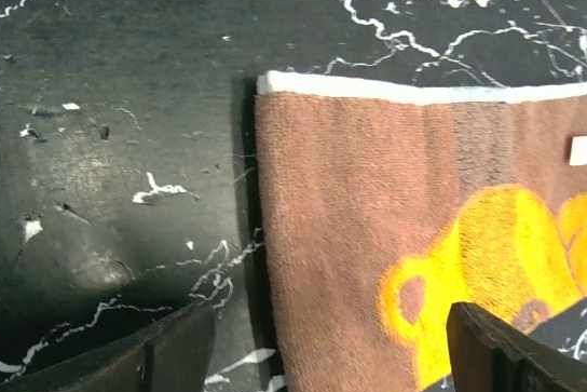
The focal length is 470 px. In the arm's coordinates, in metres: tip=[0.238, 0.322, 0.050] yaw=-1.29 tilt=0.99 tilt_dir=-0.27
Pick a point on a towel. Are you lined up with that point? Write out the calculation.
Towel: pixel (433, 207)
Going straight down, the gripper lands at: (297, 302)
Offset right in the picture ~ 0.066 m
Offset up in the picture ~ 0.034 m
Picture right, in the arm's axes = (cos(yaw), sin(yaw)) = (cos(-1.29), sin(-1.29)) = (0.277, -0.961)
Picture up, in the arm's axes = (-sin(yaw), cos(yaw)) = (0.961, 0.277)
Move = offset right * picture right + offset up * picture up = 0.066 * (0.277, -0.961) + 0.034 * (0.961, 0.277) = (0.051, -0.054) m
New position = tip + move = (0.238, 0.322) + (0.051, -0.054) = (0.289, 0.268) m
Distance to move = sqrt(0.051**2 + (-0.054)**2) = 0.074 m
Lined up (within 0.02 m)? 0.074 >= 0.02, so no
